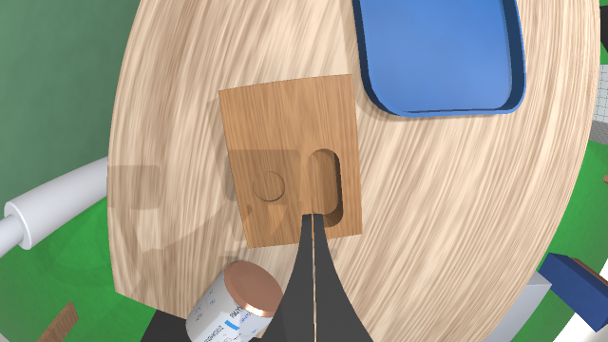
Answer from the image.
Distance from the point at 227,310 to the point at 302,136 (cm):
17.5
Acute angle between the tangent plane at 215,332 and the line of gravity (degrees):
71
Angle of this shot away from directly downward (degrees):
16
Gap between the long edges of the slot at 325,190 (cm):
2.8
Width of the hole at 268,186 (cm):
2.8
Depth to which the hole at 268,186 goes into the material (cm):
0.3
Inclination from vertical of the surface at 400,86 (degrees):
90
